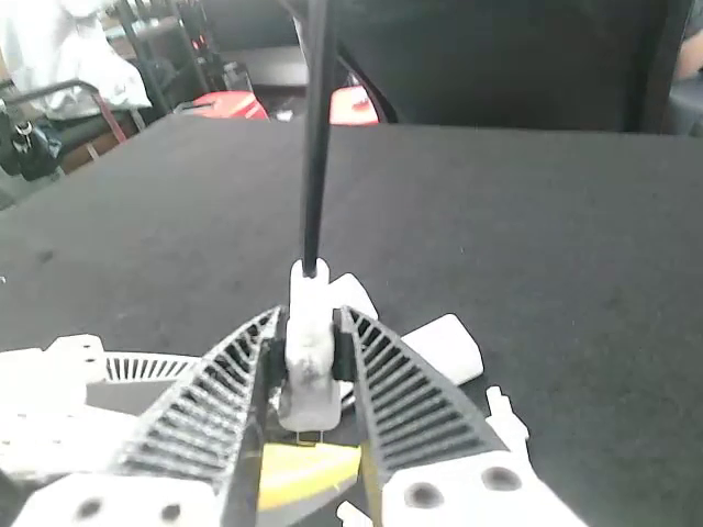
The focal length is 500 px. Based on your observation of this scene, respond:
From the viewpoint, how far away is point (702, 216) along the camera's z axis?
31.1 cm

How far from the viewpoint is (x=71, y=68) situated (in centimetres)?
169.4

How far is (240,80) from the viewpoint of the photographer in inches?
99.70

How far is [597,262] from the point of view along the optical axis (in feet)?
1.002

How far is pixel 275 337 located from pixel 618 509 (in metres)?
0.168

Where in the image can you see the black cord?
(317, 133)

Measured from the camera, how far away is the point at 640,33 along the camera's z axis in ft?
1.576

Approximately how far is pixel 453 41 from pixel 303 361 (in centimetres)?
48.8

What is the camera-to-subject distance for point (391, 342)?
4.41 inches

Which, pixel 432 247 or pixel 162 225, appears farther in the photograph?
pixel 162 225

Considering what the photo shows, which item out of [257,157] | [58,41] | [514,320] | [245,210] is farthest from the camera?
[58,41]

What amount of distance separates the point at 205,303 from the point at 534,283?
237 mm

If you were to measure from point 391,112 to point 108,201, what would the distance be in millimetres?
364

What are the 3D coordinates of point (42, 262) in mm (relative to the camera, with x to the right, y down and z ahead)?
(-312, 7, 516)

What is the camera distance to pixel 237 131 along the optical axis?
0.684 meters

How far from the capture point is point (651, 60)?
500 mm

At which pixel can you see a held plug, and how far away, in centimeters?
(311,288), 12.2 centimeters

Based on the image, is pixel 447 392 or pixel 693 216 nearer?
pixel 447 392

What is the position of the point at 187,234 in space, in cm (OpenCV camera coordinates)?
(-15.3, -2.1, 48.4)
